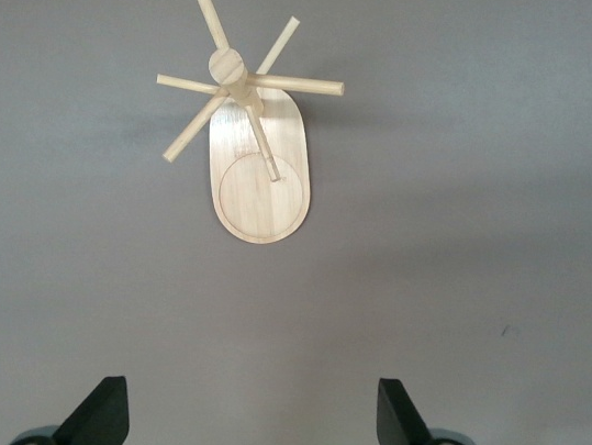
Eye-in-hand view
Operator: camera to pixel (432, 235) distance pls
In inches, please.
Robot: I'd say 24.6 inches.
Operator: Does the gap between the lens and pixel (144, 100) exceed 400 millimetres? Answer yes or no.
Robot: Yes.
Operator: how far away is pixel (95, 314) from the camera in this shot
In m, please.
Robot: Estimated at 0.632 metres.
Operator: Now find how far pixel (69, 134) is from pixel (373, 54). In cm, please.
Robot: 43.5 centimetres
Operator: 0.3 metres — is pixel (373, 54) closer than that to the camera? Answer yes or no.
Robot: No.
